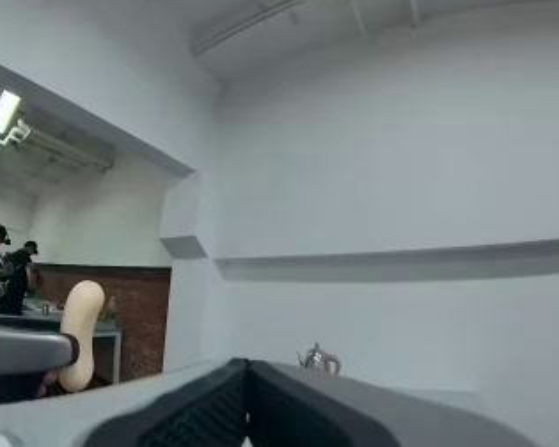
Of the spot at pixel (330, 360) and the spot at pixel (192, 295), nearest the camera position is the spot at pixel (330, 360).
Between the spot at pixel (338, 309) and the spot at pixel (2, 133), the object deeper in the scene is the spot at pixel (2, 133).
Looking through the camera, the spot at pixel (188, 132) is about 1.85 m away.
